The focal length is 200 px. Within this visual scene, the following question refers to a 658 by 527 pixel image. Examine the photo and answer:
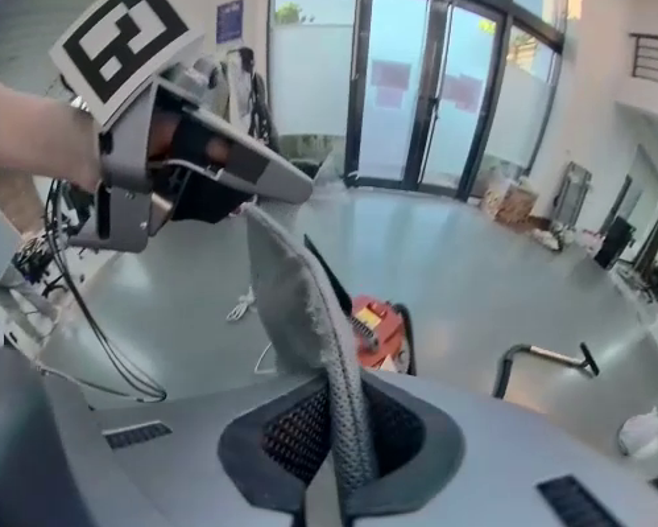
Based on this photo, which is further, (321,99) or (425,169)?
(425,169)

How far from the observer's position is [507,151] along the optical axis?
180.4 cm

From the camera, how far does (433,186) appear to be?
7.576 feet

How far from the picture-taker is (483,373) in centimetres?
70.4

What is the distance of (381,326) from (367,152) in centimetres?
233.3

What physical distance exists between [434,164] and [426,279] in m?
1.815

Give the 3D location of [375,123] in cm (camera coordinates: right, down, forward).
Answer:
(50.6, -162.5, 200.5)

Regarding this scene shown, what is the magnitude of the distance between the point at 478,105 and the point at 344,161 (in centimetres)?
178.7

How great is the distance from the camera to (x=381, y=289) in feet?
3.709

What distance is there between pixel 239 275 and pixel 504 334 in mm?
1600

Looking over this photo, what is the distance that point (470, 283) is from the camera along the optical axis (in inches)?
45.29

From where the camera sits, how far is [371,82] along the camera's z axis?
1.726 metres

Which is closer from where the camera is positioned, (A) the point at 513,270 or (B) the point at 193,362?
(B) the point at 193,362

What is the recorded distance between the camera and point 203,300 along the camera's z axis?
1.040 meters

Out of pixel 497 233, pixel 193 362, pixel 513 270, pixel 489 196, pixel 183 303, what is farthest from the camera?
pixel 489 196

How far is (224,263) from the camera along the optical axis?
4.208ft

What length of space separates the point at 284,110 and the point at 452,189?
2315 mm

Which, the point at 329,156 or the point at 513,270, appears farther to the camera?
the point at 329,156

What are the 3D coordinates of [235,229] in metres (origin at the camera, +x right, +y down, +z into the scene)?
(-0.794, -0.290, 1.617)

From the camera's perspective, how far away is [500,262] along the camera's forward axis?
131.7 cm

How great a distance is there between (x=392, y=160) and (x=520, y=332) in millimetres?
2224

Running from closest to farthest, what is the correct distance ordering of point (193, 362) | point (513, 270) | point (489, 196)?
point (193, 362) → point (513, 270) → point (489, 196)

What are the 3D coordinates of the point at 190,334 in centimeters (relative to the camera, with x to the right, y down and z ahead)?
(-69.8, 34.9, 87.1)
